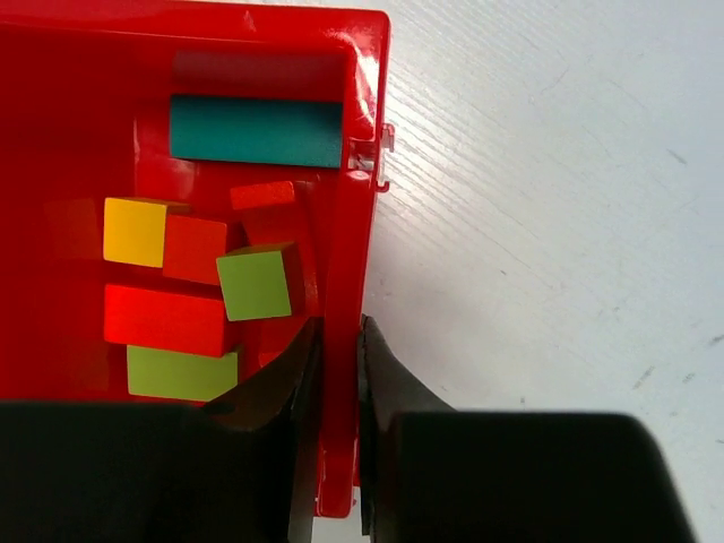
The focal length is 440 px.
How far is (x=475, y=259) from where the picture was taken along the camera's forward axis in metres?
0.210

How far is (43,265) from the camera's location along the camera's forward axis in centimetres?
14.7

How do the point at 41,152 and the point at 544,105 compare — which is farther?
the point at 544,105

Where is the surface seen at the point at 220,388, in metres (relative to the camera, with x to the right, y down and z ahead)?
(-0.061, 0.047, 0.190)

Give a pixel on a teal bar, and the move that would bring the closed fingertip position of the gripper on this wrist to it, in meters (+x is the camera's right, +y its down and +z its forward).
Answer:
(257, 129), offset (-0.033, -0.072, 0.014)

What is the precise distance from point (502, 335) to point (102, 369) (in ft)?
0.599

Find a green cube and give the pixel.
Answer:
(255, 284)

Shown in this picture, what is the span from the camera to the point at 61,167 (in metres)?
0.155

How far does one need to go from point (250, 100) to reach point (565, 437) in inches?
6.30

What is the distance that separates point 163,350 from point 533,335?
0.171 metres

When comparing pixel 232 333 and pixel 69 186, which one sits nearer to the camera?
pixel 69 186

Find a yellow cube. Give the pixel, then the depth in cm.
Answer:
(134, 230), 17.2 cm

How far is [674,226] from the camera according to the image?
0.212 metres

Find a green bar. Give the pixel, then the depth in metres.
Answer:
(182, 375), 0.185 metres

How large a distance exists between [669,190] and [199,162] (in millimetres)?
216

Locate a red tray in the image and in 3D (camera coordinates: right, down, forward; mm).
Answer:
(352, 226), at (-3, -14, 117)

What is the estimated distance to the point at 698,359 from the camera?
22.6 centimetres

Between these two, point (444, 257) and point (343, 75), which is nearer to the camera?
point (343, 75)

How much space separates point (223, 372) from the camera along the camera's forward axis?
18.8 centimetres

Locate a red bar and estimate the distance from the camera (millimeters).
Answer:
(164, 320), 177 millimeters

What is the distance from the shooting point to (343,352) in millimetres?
123

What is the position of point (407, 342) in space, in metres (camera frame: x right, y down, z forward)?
(0.022, 0.031, 0.215)

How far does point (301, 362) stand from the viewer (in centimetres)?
10.3
